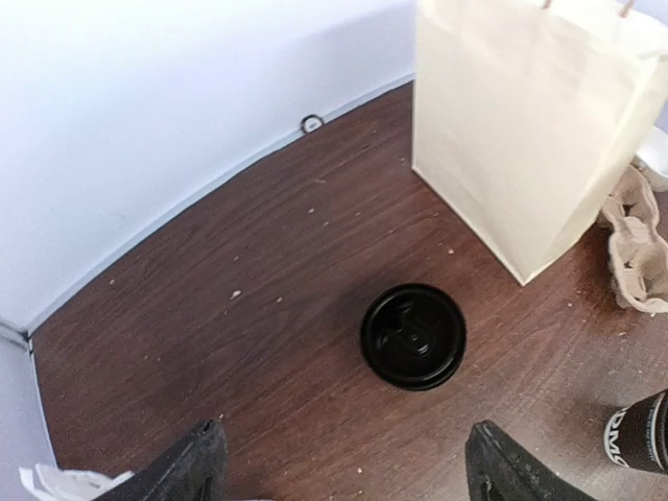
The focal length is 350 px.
> From the gripper's fingertips, what is the position of the black domed lid, in mm? Axes: x right, y down, z forward.
60, 6, 207
